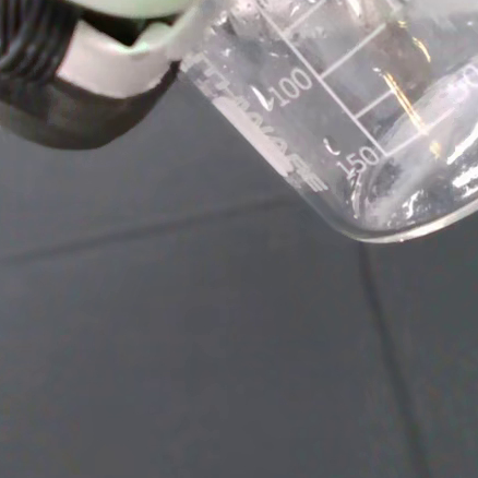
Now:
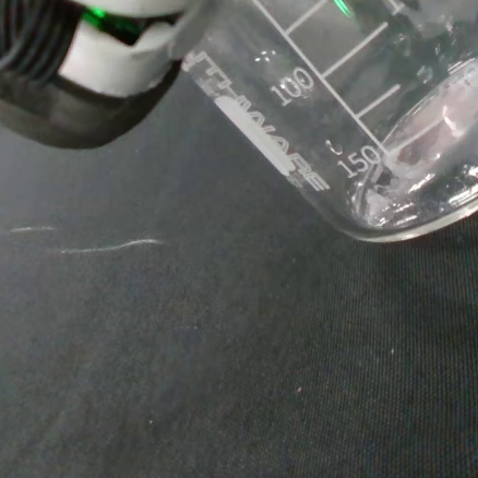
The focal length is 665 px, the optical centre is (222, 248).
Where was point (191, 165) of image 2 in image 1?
[47, 456]
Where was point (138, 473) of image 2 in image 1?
out of view
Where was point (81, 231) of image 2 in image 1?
out of view
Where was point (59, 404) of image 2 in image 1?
out of view
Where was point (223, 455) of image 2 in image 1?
out of view
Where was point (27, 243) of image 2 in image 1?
out of view
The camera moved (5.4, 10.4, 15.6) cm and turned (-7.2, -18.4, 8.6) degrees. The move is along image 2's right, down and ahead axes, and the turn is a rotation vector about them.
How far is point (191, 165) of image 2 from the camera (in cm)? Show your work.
Same point in image 1: (47, 456)
Lens distortion: small
Corrected for the turn = (47, 456) rotated by (7.2, 18.4, -8.6) degrees = (291, 370)
Disparity in y = 370 - 165 = 205 px
Pixels from centre = 370 - 248 = 122 px
Depth = (focal length * move down - pixels from centre * move ahead) / disparity = (665 * 10.4 - 122 * 15.6) / 205 = (6916 - 1903.2) / 205 = 5012.8 / 205 = 24.5 cm
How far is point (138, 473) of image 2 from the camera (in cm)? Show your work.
Same point in image 1: out of view, so can't triangulate
Estimated depth ~ 14.9 cm
